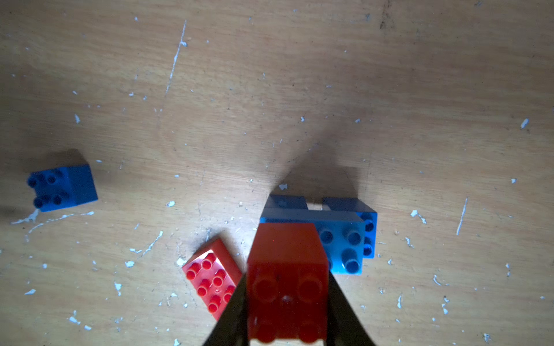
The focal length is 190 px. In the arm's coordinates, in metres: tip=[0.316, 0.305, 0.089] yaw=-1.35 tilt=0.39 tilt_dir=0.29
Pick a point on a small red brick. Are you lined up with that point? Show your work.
Small red brick: at (286, 263)
Going straight down, the gripper lands at: (281, 282)
Gap right in the image ≈ 0.002 m
Gap up in the image ≈ 0.022 m
Image right, in the arm's axes = (cos(yaw), sin(yaw)) = (cos(-1.35), sin(-1.35)) = (0.219, -0.976)
Image up, in the arm's axes = (-sin(yaw), cos(yaw)) = (0.976, 0.219)
Move = gap right · image right + gap up · image up = 0.002 · (0.219, -0.976) + 0.022 · (0.976, 0.219) = (0.022, 0.003) m
Goal = tip + move = (0.316, 0.305) + (0.022, 0.003) = (0.338, 0.308) m
Distance to move = √(0.022² + 0.003²) = 0.022 m
Lined up (within 0.02 m)? 0.022 ≥ 0.02, so no
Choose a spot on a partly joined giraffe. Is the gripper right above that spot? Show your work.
Partly joined giraffe: at (341, 240)
Going straight down, the gripper lands at: (281, 282)
Gap right in the image ≈ 0.035 m
Gap up in the image ≈ 0.013 m
Image right, in the arm's axes = (cos(yaw), sin(yaw)) = (cos(-1.35), sin(-1.35)) = (0.219, -0.976)
Image up, in the arm's axes = (-sin(yaw), cos(yaw)) = (0.976, 0.219)
Move = gap right · image right + gap up · image up = 0.035 · (0.219, -0.976) + 0.013 · (0.976, 0.219) = (0.020, -0.031) m
Goal = tip + move = (0.316, 0.305) + (0.020, -0.031) = (0.336, 0.274) m
Distance to move = √(0.020² + (-0.031)²) = 0.037 m
Lined up (within 0.02 m)? 0.037 ≥ 0.02, so no
